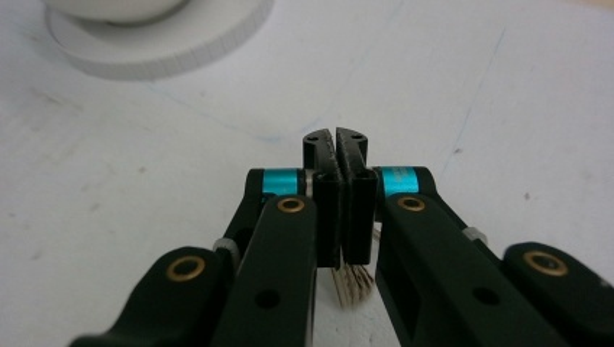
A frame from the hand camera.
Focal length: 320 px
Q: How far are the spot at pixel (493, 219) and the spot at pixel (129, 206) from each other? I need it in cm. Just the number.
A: 18.1
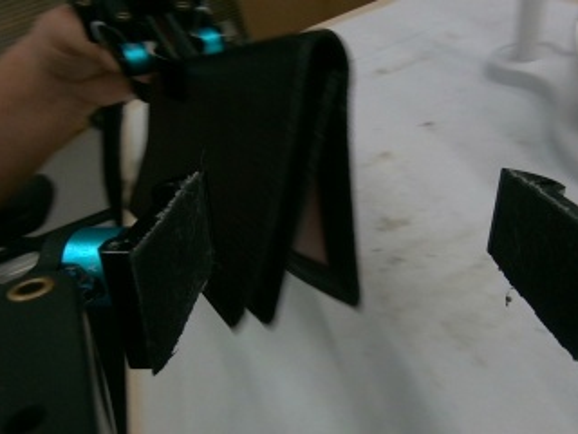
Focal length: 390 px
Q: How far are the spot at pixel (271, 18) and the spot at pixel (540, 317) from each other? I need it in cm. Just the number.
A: 197.3
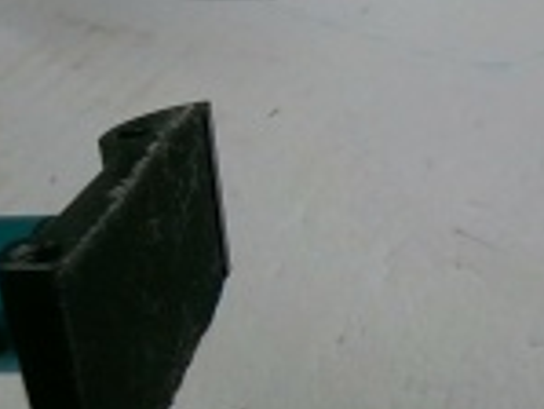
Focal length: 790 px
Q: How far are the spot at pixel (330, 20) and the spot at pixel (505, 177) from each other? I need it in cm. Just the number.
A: 10.2
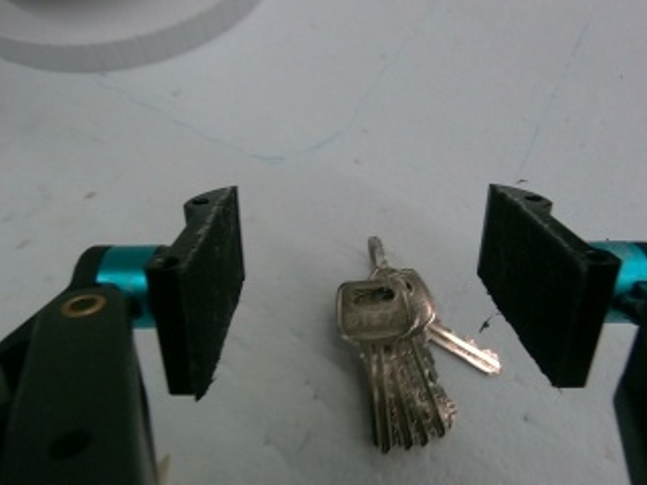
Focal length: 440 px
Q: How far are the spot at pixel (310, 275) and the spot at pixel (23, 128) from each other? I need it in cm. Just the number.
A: 14.1
